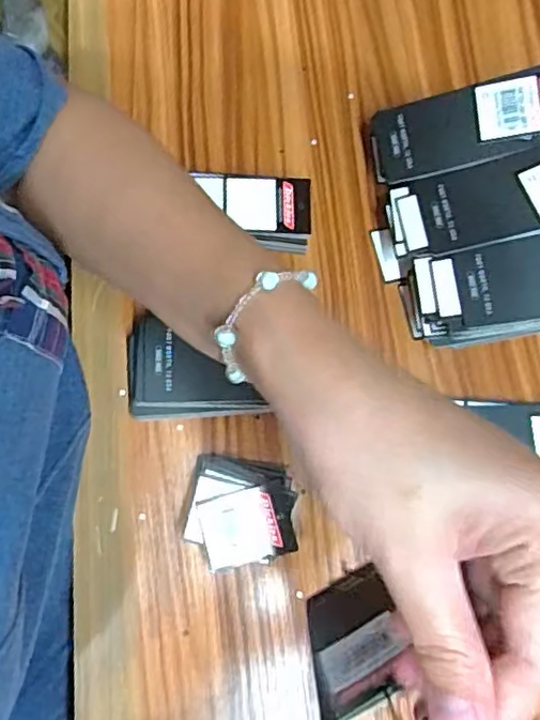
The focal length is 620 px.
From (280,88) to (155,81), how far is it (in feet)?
0.294

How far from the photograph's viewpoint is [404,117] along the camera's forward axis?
0.388 meters

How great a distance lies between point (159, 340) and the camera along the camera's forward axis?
0.359 m

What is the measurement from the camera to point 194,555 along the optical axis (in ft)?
1.212

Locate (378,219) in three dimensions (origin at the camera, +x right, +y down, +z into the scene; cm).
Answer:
(6.9, -9.6, 41.7)

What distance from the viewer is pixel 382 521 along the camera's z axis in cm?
18.5

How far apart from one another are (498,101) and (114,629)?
0.382 metres

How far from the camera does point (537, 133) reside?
0.369 meters

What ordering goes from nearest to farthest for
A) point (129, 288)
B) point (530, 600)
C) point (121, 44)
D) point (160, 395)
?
1. point (530, 600)
2. point (129, 288)
3. point (160, 395)
4. point (121, 44)

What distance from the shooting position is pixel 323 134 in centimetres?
42.1

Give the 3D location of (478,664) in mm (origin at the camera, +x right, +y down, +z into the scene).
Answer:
(54, 80, 183)

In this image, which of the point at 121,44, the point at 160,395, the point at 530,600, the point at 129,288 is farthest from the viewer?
the point at 121,44

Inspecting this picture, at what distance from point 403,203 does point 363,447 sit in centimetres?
24.4

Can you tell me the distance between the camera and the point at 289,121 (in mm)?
418

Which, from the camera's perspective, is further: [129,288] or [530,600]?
[129,288]

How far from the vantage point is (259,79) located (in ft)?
1.384

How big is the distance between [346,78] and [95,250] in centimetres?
25.5

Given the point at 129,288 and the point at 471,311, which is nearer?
the point at 129,288

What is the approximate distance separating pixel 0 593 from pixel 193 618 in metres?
0.161

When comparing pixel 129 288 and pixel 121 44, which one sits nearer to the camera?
pixel 129 288

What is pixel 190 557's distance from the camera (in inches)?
14.52

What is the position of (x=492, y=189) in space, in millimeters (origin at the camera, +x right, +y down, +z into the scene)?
(128, -102, 374)

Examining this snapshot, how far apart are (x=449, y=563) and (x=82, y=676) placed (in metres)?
0.260
